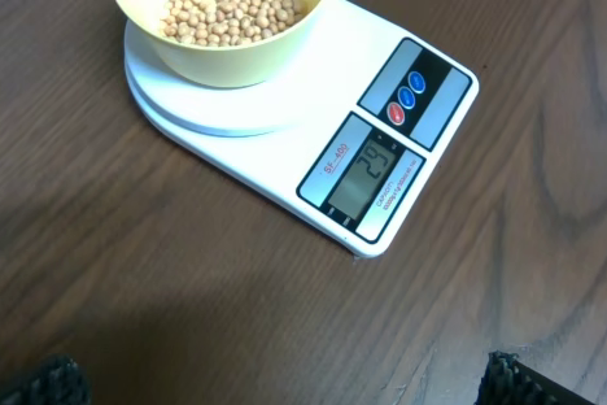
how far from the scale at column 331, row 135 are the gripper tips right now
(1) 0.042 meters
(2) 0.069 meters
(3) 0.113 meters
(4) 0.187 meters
4
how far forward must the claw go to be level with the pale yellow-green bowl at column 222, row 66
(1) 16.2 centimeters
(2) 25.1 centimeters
1
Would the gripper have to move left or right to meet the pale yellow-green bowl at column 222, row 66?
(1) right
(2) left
2
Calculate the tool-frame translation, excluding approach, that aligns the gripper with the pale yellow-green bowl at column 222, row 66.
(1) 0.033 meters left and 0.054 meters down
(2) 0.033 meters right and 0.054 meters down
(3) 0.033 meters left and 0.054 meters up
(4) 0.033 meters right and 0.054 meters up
3
